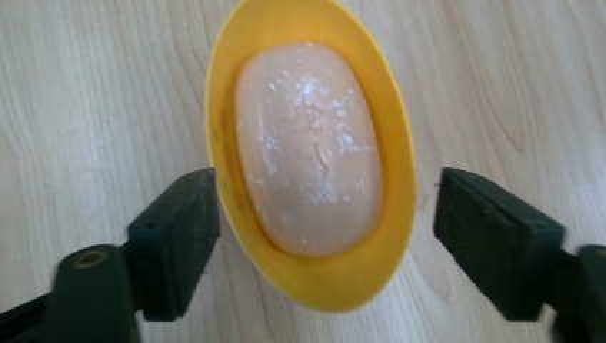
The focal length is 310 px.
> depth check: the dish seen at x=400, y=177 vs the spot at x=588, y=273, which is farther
The dish seen at x=400, y=177 is further away.
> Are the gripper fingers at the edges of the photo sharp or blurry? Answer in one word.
Blurry
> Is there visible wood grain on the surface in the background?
Yes, the surface has a light wood grain pattern.
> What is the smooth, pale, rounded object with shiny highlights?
It looks like a bar of soap.
